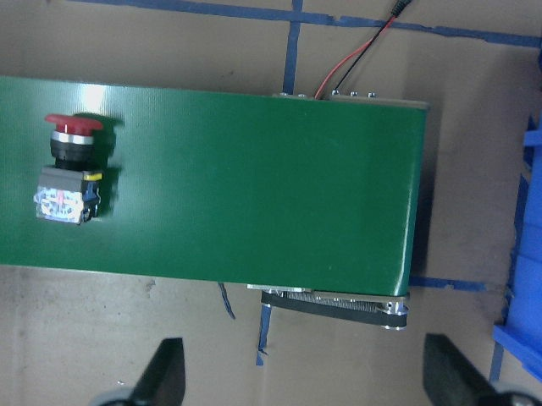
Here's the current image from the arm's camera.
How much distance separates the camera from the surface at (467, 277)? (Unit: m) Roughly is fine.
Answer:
It's about 0.39 metres away.
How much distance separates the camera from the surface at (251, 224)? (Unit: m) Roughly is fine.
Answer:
It's about 0.31 metres away.
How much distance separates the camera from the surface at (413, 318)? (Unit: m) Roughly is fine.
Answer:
It's about 0.39 metres away.
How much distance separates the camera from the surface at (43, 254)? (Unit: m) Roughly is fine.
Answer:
It's about 0.31 metres away.
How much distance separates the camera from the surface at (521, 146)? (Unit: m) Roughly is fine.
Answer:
It's about 0.37 metres away.
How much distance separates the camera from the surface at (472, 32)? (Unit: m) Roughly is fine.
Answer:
It's about 0.36 metres away.
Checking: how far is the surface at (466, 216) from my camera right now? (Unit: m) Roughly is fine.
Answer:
Depth: 0.38 metres.
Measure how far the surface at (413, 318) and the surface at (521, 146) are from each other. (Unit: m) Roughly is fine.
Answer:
Roughly 0.20 metres.
